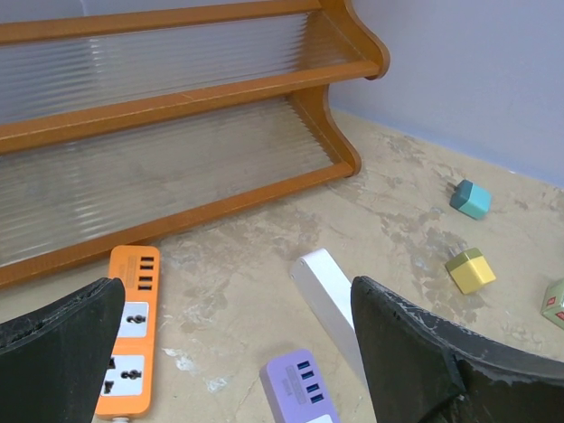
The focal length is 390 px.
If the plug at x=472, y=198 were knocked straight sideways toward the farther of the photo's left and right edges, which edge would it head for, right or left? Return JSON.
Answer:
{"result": "left"}
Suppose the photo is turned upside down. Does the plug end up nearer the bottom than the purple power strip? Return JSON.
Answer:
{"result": "yes"}
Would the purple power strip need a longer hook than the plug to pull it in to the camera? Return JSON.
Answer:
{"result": "no"}
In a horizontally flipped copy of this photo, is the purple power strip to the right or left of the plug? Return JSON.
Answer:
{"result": "right"}
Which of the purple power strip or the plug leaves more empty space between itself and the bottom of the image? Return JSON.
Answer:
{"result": "the plug"}
